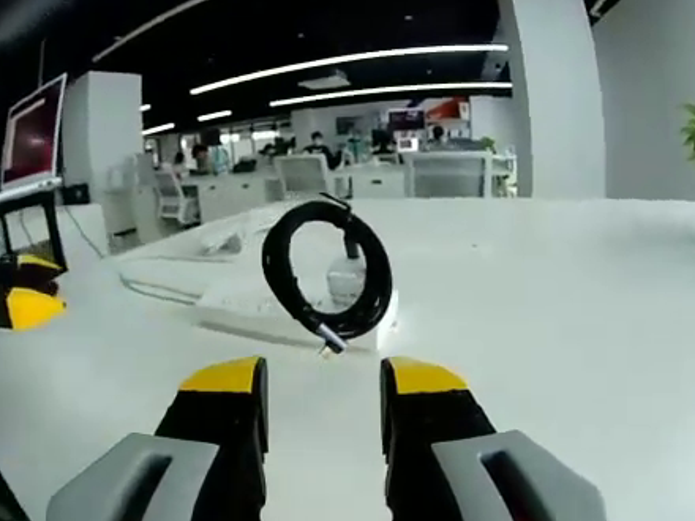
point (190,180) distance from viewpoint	3.17 metres
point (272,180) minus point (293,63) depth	-1.53 metres
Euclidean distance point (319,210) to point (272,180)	2.67 metres
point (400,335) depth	0.31 metres
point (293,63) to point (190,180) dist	2.51 metres
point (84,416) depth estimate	0.18 metres
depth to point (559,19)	1.94 metres
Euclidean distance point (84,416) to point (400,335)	0.29 metres
